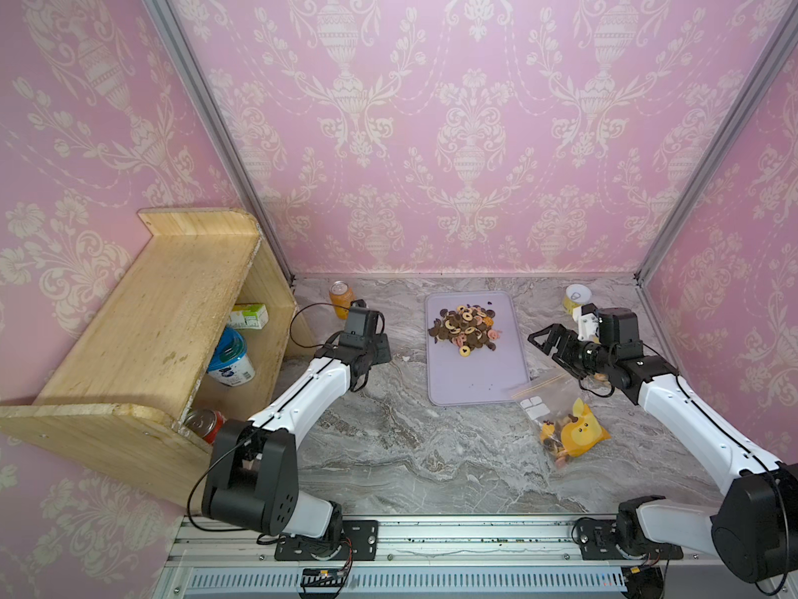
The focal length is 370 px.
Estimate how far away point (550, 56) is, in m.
0.78
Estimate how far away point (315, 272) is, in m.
1.27
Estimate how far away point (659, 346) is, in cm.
106.5
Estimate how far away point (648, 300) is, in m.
1.23
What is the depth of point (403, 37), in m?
0.75
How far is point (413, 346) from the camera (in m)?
1.06
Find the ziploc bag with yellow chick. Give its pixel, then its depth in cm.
(566, 437), 83.9 cm
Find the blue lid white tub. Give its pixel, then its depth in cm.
(229, 366), 68.6 cm
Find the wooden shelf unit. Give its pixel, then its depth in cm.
(203, 317), 58.3 cm
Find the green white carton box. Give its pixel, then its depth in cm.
(252, 316), 79.5 cm
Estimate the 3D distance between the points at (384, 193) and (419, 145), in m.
0.17
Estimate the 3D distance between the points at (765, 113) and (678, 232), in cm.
34.9
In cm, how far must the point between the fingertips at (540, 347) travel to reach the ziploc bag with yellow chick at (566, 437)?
21.2
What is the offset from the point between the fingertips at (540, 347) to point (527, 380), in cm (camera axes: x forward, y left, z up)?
13.1, 0.1, -10.0
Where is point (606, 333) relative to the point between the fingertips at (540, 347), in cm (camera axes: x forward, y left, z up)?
-17.4, -7.5, 4.1
